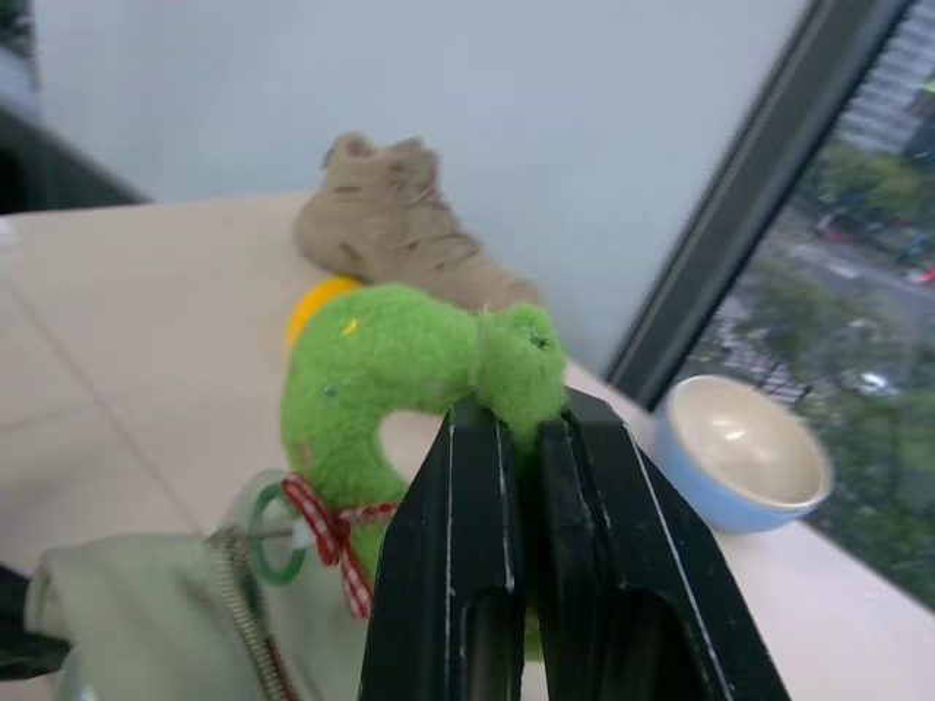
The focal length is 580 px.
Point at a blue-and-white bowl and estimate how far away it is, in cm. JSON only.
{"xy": [739, 454], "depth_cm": 46.3}
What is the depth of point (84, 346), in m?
0.395
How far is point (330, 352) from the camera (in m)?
0.110
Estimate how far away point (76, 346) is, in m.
0.393
